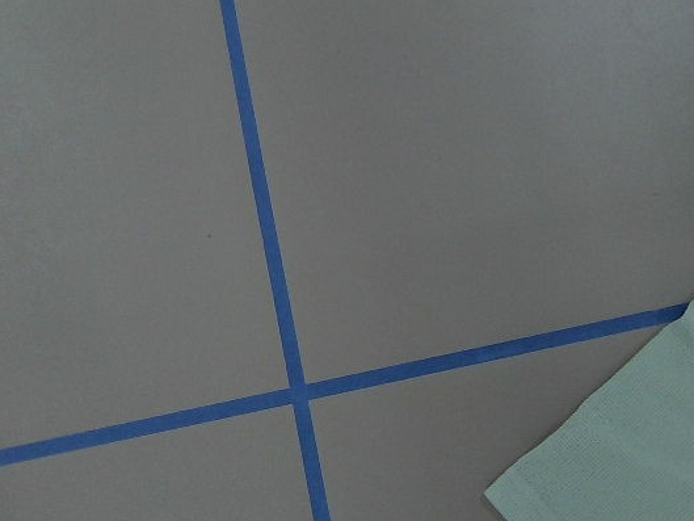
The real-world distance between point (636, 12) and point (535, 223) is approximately 17.5 centimetres.
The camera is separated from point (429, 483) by 36.8 centimetres.
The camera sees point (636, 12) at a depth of 42.9 centimetres.
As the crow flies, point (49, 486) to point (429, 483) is 23.3 centimetres.
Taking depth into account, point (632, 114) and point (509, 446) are 23.9 centimetres apart.
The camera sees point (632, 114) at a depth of 41.3 centimetres.
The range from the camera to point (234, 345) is 39.1 centimetres.
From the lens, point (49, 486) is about 37.8 centimetres away.
